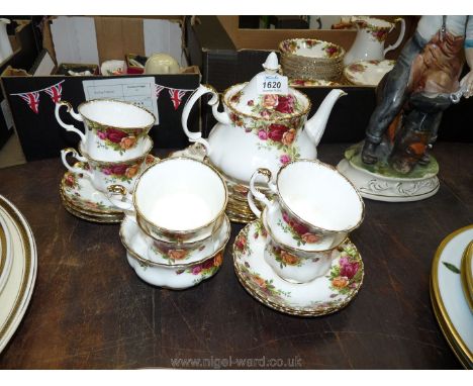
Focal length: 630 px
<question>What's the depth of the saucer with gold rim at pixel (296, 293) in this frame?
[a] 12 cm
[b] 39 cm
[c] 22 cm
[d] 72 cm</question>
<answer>d</answer>
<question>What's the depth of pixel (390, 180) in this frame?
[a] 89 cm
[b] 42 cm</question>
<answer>a</answer>
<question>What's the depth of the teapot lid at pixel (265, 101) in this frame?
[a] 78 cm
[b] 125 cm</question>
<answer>a</answer>
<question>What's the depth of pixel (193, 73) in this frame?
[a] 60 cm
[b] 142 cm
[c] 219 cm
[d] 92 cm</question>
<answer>d</answer>
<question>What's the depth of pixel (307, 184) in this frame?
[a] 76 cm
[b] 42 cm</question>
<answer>a</answer>
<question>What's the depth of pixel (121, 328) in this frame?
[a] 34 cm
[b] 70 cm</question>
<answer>b</answer>
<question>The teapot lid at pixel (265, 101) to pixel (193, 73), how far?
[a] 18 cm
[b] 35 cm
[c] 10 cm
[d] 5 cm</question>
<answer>a</answer>
